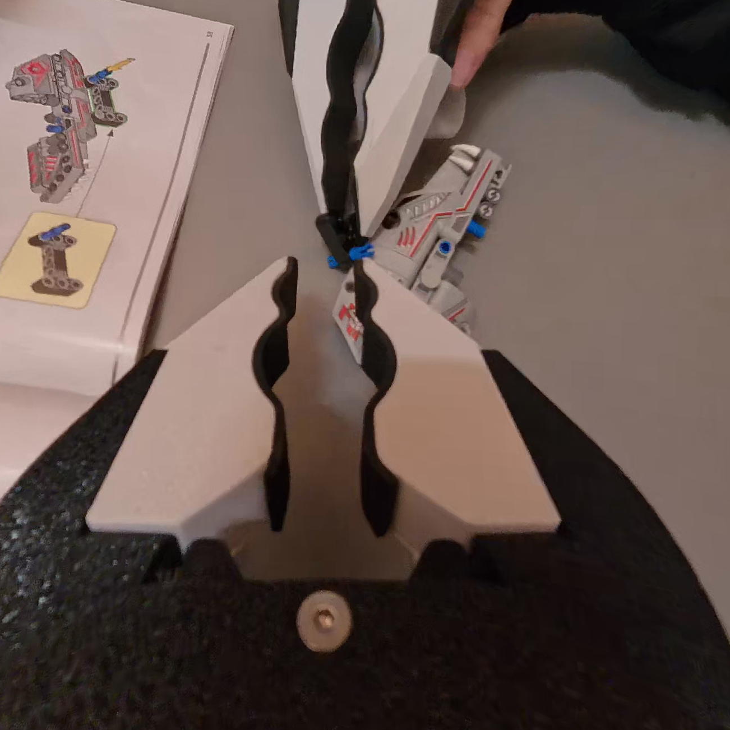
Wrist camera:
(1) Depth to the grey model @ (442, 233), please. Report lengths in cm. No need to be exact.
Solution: 18 cm
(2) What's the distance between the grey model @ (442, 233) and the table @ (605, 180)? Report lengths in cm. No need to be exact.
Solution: 12 cm
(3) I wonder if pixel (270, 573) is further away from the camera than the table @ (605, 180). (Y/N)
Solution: N
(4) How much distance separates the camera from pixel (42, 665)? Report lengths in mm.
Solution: 48 mm
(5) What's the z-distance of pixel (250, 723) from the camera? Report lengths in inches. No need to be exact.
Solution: 2 in
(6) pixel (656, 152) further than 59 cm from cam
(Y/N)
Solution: N
